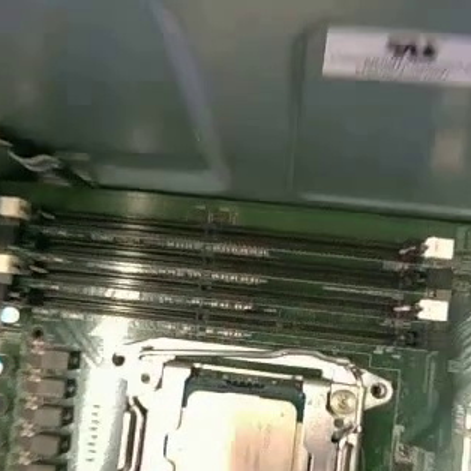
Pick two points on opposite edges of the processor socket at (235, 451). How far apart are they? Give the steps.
True span ≈ 8.3 cm
Edges: (122, 440), (356, 464)
Apparent span = √((356 - 122)² + (464 - 440)²) = 235 px
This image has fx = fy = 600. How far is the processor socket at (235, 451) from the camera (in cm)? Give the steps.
Distance = focal length × true span / apparent span = 600 × 8.3 / 235 = 21.2 cm
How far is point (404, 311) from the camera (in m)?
0.21
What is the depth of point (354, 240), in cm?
21.5
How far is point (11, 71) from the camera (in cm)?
14.1
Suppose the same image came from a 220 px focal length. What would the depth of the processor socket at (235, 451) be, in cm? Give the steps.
Distance = focal length × true span / apparent span = 220 × 8.3 / 235 = 7.8 cm
